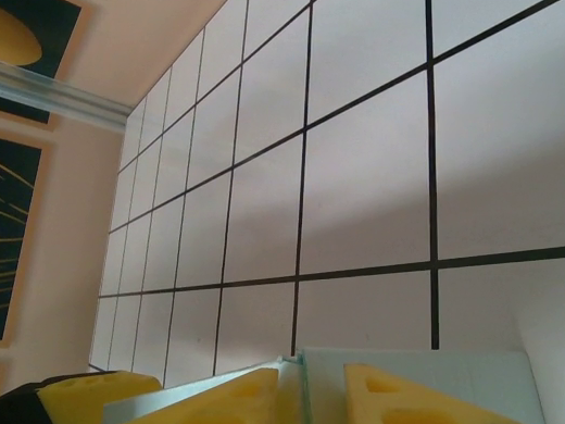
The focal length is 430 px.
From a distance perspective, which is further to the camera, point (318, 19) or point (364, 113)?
point (318, 19)

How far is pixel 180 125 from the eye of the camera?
50.5 cm

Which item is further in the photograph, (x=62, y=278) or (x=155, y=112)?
(x=62, y=278)

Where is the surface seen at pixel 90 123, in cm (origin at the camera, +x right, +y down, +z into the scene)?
(-33.7, -15.5, 77.6)

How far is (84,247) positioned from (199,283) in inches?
17.00

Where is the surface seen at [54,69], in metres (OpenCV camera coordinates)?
(-0.355, -0.223, 0.694)

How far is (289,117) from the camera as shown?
0.31 metres

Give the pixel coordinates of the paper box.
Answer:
(482, 377)

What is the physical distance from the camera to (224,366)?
316mm

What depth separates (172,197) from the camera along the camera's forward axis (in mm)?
482

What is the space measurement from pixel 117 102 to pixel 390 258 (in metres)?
0.70

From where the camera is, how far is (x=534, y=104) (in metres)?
0.16

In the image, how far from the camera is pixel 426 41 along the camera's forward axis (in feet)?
0.71

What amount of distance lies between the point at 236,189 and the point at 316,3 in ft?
0.50

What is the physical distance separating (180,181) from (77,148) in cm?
38.5

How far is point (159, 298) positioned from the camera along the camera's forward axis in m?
0.45

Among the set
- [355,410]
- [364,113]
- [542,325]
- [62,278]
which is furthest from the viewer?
[62,278]

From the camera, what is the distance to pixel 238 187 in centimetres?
35.5
